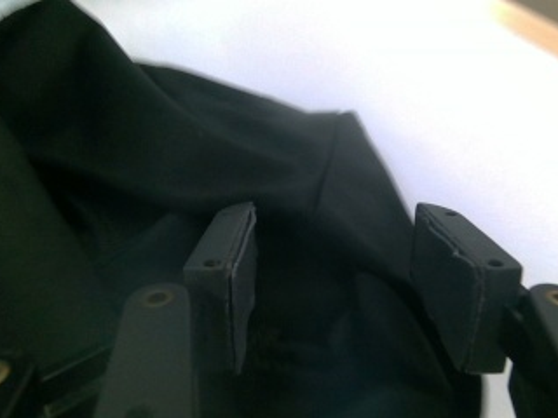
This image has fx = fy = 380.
Question: What depth would a depth sensor at the camera report for the cloth @ (63, 175)? No need to be exact.
Answer: 17 centimetres

Question: Camera distance of point (478, 182)? No need to be exact.
Answer: 18 centimetres

Question: Pick the farther one: point (295, 303) or point (476, 169).
Answer: point (476, 169)

Question: Estimate the true distance between the cloth @ (63, 175) and point (478, 182). No need to be exact.
Answer: 19 centimetres

Question: Is it the case that point (449, 244) lies farther from the camera than point (135, 159)? Yes or no?
Answer: no

Question: I'm wondering how far point (476, 169) is from point (504, 96). No need to be exact.
Answer: 7 centimetres

Question: What's the distance between point (449, 244) and point (135, 159)? No need to be exact.
Answer: 14 centimetres

Question: Which is the more distant of point (163, 208) and point (504, 96)?
Answer: point (504, 96)

